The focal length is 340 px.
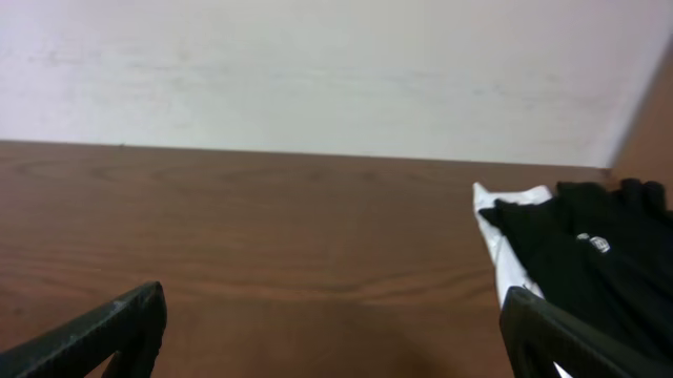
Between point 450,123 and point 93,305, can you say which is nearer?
point 93,305

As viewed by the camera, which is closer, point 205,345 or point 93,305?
point 205,345

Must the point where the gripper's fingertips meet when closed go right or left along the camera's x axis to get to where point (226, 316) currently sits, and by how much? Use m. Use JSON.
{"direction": "left", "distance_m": 0.094}

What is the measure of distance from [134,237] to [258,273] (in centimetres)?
15.6

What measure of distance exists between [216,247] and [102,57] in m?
0.378

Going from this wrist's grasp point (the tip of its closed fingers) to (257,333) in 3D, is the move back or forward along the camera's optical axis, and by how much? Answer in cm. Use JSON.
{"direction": "forward", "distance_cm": 19.2}

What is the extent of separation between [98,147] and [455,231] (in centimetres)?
59.7

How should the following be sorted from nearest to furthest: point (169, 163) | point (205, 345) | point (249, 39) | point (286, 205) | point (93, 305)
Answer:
point (205, 345), point (93, 305), point (286, 205), point (249, 39), point (169, 163)

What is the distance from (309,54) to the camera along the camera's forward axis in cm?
51.9

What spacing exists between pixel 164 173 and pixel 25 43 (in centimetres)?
28.6

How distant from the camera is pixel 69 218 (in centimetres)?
40.6

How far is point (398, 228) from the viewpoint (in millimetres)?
432

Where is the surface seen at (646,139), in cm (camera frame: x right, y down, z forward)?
(51.2, -7.9, 55.3)

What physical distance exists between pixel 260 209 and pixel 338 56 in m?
0.262

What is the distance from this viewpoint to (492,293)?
34.3cm

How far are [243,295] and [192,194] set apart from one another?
20.8 centimetres

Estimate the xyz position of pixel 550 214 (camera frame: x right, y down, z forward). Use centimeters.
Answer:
(28.1, 3.5, 43.9)

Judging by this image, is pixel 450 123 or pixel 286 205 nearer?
pixel 286 205

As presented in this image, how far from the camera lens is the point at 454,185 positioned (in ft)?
1.778

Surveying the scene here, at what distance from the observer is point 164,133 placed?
0.580 metres

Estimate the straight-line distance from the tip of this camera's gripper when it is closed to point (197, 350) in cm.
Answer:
22.7

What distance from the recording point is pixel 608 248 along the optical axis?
0.362m

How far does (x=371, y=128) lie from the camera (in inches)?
22.79

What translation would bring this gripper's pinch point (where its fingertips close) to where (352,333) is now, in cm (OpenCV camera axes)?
(1.7, 9.1, 19.8)

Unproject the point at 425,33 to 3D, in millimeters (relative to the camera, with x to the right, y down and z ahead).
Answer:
(137, -231, 507)

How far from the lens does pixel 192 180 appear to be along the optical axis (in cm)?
50.8

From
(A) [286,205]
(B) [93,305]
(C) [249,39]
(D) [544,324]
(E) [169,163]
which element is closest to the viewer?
(D) [544,324]
